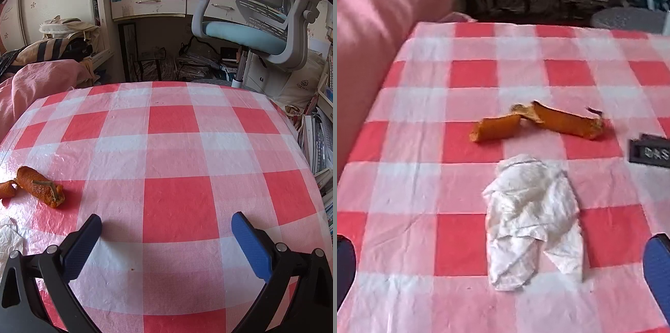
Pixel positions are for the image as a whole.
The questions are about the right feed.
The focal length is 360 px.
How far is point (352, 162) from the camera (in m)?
0.310
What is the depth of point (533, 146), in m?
0.330
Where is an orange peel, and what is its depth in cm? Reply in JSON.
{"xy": [541, 119], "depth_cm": 33.7}
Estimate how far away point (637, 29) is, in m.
0.993
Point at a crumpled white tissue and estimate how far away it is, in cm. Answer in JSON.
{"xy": [534, 220], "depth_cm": 26.0}
